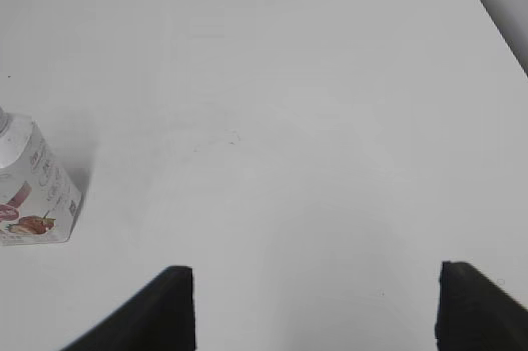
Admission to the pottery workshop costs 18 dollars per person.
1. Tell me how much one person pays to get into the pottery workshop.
One person pays 18 dollars to get into the pottery workshop.
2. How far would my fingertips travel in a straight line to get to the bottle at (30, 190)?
Something like 357 mm.
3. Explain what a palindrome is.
A palindrome is a word or phrase that reads the same forwards and backwards, such as "level".
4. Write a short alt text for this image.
Two dark gripper fingers over a mostly bare white surface, with a printed white container at the left edge.
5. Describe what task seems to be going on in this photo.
The gripper may be about to pick something up from the white surface, though it isn't holding anything yet.
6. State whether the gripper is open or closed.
It looks open.
